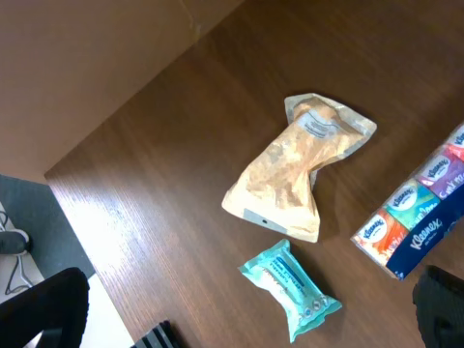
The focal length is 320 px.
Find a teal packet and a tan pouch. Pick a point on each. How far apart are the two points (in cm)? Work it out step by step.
Teal packet: at (275, 271), depth ≈ 40.8 cm
Tan pouch: at (268, 198), depth ≈ 44.8 cm
Offset in the image plane ≈ 9.2 cm
Depth offset = 44.8 - 40.8 = 4.0 cm
Straight-line distance = sqrt(offset in the image plane^2 + depth offset^2) = sqrt(9.2^2 + 4.0^2) = 10.0 cm
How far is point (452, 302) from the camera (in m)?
0.076
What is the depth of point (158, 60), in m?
0.549
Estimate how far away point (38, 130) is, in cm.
49.8
